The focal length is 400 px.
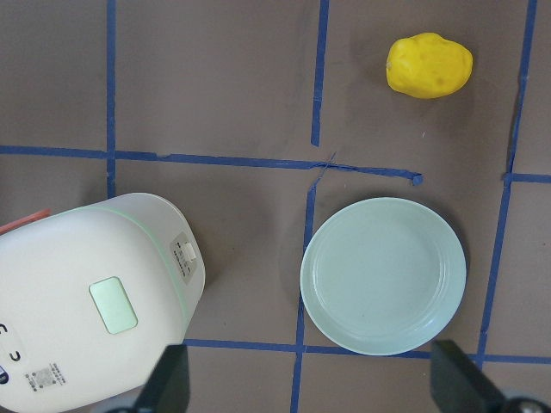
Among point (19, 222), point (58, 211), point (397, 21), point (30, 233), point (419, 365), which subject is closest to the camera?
point (30, 233)

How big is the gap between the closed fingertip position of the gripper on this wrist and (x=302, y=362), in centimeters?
39.8

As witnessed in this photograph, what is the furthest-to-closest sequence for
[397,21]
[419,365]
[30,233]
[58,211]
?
[419,365] → [58,211] → [397,21] → [30,233]

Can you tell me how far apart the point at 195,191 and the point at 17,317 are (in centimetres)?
22.8

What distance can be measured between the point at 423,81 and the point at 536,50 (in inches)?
6.40

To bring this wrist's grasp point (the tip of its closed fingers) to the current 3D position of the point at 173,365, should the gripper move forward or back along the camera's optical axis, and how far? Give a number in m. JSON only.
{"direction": "back", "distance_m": 0.031}

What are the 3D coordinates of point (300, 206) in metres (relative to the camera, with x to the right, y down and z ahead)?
(0.024, 0.003, 0.494)

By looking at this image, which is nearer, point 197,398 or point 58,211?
point 58,211

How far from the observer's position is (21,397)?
0.332m

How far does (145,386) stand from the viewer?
116 millimetres

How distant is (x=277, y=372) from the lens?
53.0 centimetres

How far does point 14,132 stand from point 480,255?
59.6 centimetres

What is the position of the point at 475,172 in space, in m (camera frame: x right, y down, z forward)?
(0.238, -0.038, 0.486)

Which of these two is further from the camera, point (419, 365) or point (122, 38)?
point (419, 365)

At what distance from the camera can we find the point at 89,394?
0.336m

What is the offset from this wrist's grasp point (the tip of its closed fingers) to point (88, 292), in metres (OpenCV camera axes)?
(-0.164, 0.010, 0.157)

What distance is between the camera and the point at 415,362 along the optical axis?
52.7 cm

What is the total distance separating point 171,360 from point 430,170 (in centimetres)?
42.7

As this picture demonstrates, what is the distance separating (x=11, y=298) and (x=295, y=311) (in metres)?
0.314

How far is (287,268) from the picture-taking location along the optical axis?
50.7cm

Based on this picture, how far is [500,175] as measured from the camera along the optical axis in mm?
486

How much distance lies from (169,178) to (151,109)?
8.4 cm

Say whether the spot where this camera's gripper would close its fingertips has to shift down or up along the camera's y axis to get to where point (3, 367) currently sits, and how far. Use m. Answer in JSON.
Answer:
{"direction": "down", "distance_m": 0.076}

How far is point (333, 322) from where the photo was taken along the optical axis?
502 millimetres

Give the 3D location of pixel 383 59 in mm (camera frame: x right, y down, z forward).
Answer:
(120, -168, 464)

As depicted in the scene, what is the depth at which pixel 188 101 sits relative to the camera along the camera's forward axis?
47.3 cm
